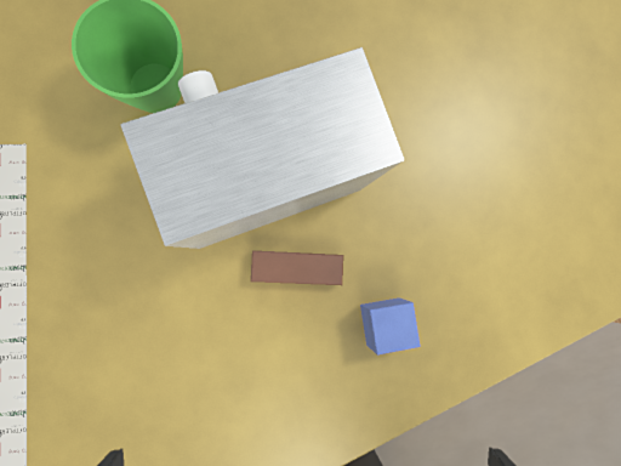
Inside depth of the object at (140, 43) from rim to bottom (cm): 6.7 cm
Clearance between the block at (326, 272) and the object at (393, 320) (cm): 2.5 cm
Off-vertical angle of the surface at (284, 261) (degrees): 90°
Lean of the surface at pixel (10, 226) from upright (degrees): 90°
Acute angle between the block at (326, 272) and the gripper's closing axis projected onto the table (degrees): 3°
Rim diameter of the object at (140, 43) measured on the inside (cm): 6.5 cm
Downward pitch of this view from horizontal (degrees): 83°
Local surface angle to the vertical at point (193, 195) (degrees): 90°
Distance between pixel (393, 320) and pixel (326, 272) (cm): 6.4 cm
